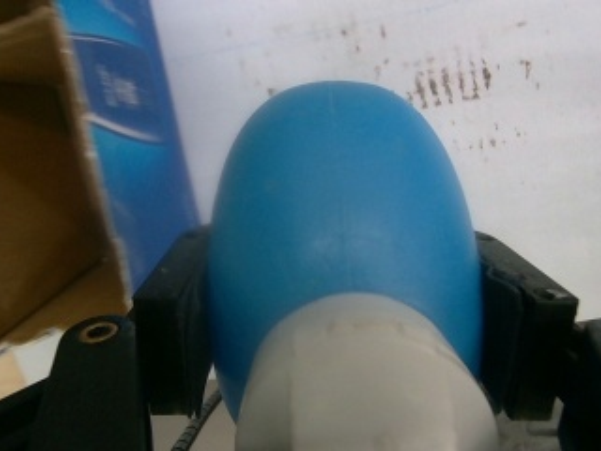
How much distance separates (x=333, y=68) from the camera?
34.0 centimetres

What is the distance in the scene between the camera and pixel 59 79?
1.044 feet

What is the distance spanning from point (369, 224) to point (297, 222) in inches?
0.53

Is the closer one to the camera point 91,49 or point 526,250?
point 91,49

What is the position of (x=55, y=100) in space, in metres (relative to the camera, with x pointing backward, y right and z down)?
(-0.331, -0.203, -0.104)

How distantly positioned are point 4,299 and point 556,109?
0.437 meters

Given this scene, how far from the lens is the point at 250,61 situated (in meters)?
0.338

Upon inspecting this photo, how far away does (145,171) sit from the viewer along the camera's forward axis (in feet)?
0.847

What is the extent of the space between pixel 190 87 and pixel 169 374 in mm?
312

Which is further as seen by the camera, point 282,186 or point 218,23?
point 218,23

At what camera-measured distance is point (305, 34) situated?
1.095ft

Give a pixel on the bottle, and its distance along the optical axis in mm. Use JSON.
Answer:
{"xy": [340, 217], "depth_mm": 77}

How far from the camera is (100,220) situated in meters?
0.365

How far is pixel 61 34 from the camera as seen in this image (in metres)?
0.179

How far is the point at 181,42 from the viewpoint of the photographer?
33.3 cm

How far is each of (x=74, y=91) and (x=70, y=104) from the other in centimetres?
18.8

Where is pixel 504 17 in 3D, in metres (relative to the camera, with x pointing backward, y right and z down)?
(-0.334, 0.166, -0.169)

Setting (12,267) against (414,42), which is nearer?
(12,267)
